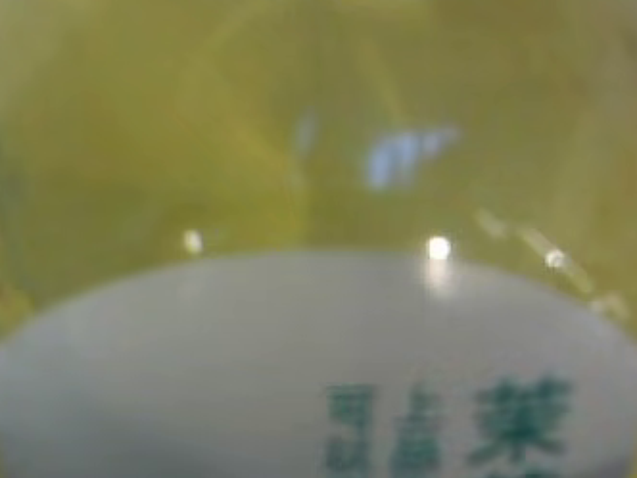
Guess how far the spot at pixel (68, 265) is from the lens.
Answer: 13.1cm
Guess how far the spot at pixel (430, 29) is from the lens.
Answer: 12.2cm
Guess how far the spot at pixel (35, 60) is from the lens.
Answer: 12.0cm
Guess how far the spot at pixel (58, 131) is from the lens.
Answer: 12.4cm
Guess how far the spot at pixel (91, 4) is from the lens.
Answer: 12.0cm
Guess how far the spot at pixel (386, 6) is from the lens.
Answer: 12.1cm
